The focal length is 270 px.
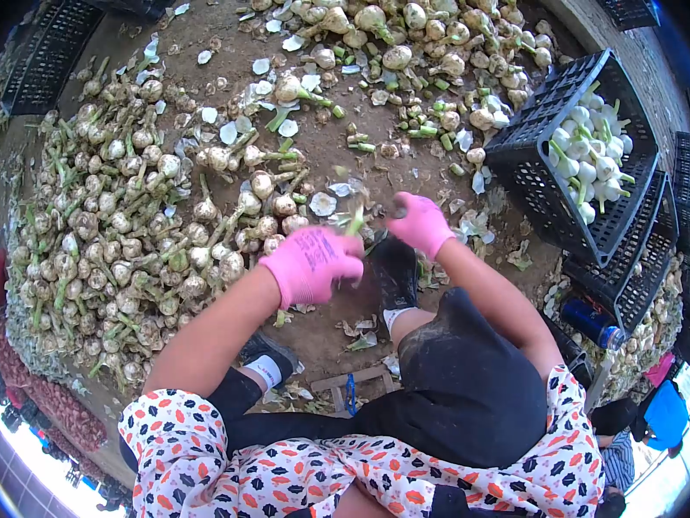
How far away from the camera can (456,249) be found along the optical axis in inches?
14.72

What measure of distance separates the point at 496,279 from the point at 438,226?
0.399ft

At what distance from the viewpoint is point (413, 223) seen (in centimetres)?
39.6

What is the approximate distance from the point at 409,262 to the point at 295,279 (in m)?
0.307

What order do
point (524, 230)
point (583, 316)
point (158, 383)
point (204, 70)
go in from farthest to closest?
point (583, 316), point (524, 230), point (204, 70), point (158, 383)

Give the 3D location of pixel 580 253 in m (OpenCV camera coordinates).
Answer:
(0.524, -0.019, 0.416)

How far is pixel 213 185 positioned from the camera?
1.694 ft

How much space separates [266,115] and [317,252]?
37.0cm

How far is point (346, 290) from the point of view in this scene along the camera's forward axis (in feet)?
1.990

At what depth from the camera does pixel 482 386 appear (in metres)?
0.172

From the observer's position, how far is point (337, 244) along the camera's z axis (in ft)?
1.018

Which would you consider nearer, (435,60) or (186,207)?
(435,60)

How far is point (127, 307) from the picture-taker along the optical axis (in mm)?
459

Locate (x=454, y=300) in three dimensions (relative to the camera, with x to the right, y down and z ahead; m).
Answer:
(0.129, 0.048, 0.291)

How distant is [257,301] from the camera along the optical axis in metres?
0.287

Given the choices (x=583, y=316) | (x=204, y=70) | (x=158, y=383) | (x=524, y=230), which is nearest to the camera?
(x=158, y=383)

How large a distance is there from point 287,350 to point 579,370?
0.786 metres

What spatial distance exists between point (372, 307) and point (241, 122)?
1.659 feet

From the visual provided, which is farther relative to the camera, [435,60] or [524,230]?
[524,230]

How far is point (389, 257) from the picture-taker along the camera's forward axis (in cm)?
52.0

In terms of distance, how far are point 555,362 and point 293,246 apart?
0.377 meters

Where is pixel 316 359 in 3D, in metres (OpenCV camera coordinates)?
(-0.076, 0.264, 0.664)

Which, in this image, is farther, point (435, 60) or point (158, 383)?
point (435, 60)
